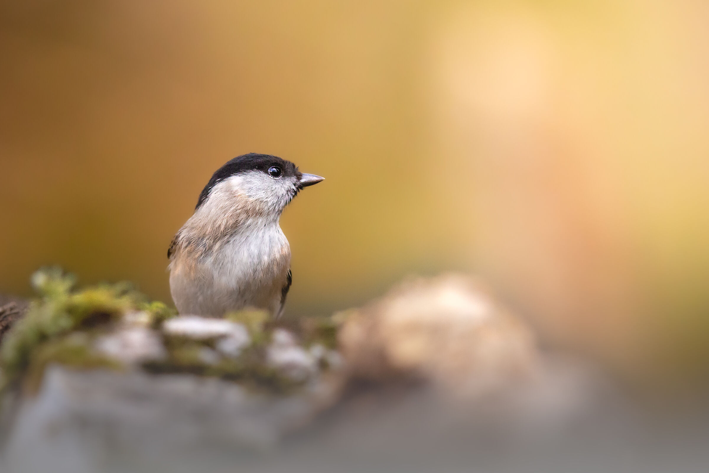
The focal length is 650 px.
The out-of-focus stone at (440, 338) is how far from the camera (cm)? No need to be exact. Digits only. 19
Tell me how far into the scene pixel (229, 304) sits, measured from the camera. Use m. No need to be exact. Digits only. 0.25
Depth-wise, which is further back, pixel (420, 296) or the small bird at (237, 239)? small bird at (237, 239)
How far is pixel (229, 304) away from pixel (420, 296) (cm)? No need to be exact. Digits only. 9
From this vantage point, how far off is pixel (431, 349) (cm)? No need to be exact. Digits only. 19
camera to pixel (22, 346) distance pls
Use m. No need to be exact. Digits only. 0.19
